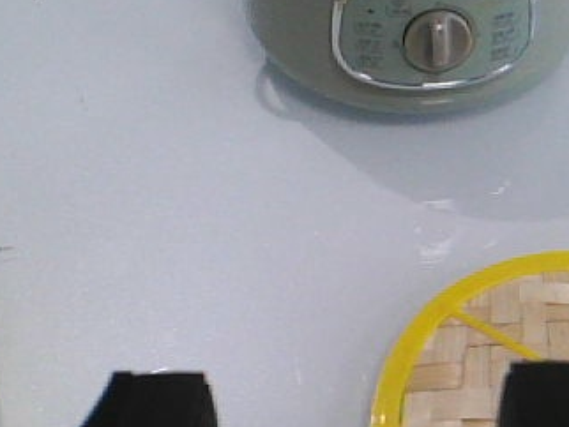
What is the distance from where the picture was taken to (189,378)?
0.101 metres

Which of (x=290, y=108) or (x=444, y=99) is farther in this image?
(x=290, y=108)

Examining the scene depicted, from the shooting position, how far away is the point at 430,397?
0.423m

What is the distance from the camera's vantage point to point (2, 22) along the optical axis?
2.288 ft

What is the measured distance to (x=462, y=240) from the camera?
515 mm

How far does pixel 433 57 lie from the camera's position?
50.6 centimetres

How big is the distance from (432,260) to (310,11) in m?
0.167

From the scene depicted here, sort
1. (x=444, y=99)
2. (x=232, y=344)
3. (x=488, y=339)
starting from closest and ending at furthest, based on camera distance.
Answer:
(x=488, y=339), (x=232, y=344), (x=444, y=99)

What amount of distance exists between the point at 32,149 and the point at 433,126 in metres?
0.271

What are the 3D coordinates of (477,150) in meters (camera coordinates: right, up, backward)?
(0.127, 0.041, -0.561)

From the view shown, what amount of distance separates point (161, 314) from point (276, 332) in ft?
0.220

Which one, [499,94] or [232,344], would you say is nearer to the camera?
[232,344]

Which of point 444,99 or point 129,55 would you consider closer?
point 444,99

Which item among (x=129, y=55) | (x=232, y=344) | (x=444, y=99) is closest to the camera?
(x=232, y=344)

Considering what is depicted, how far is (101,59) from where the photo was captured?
2.158 feet

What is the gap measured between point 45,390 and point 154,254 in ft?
0.330

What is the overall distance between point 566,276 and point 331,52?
19.4 cm

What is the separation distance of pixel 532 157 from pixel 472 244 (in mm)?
84

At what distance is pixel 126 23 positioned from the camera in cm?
68.3

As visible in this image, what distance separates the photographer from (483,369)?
42.4cm

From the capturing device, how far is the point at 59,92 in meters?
0.636

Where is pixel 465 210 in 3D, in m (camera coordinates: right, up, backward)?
(0.111, 0.002, -0.529)

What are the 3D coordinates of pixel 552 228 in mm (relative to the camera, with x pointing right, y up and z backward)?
(161, -9, -515)
